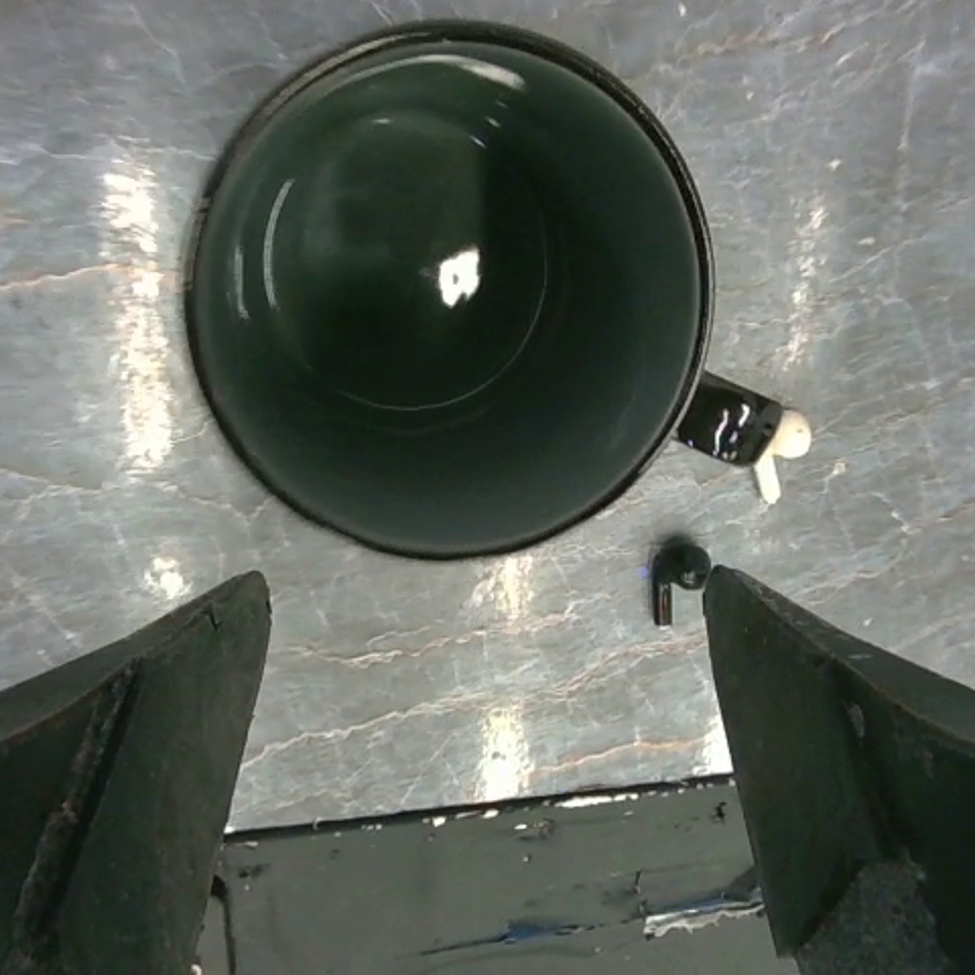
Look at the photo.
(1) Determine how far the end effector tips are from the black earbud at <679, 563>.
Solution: About 0.128 m
